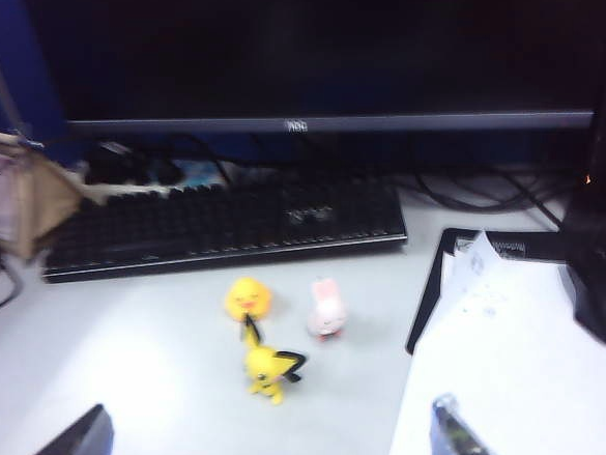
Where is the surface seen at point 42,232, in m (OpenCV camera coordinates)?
(-0.328, 0.006, 0.606)

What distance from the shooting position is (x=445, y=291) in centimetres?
47.3

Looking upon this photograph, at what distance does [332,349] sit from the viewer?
0.435m

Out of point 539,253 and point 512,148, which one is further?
point 512,148

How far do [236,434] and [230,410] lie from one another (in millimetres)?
23

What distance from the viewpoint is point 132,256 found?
0.550 meters

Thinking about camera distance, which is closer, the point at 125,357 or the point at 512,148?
the point at 125,357

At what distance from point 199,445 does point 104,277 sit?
0.261 metres

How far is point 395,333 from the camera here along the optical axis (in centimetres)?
44.1

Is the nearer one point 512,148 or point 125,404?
point 125,404

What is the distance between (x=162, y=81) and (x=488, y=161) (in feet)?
1.457

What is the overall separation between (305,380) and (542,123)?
34.9cm

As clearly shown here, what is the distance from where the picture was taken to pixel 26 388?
1.465ft

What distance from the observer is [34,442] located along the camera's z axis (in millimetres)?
397

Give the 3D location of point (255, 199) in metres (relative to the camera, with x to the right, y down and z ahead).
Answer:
(-0.059, -0.035, 0.586)

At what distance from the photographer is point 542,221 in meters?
0.551

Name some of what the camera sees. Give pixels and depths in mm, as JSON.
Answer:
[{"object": "yellow duck", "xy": [248, 297], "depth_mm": 456}, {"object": "yellow pointy-eared doll", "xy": [265, 368], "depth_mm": 369}, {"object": "white doll", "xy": [327, 309], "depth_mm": 401}, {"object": "keyboard", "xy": [224, 226], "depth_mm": 552}]

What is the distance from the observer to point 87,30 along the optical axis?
520 mm
